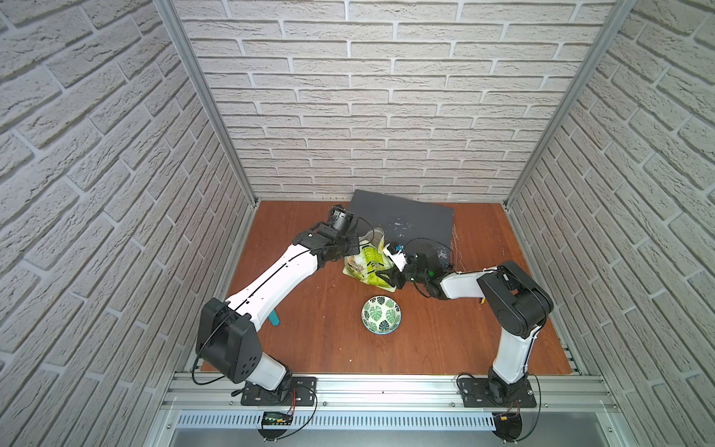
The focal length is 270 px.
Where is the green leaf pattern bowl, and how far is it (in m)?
(381, 315), 0.890 m
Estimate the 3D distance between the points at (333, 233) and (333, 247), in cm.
4.1
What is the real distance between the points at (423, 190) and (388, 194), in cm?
16.1
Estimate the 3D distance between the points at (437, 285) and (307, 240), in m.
0.382
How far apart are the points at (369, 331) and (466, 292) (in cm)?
32.0
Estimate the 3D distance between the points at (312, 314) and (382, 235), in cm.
35.6
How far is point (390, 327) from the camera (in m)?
0.859
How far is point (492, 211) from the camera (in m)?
1.209
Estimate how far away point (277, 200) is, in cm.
123.5
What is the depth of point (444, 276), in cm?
75.9
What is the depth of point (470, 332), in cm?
86.5
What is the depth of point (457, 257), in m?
1.047
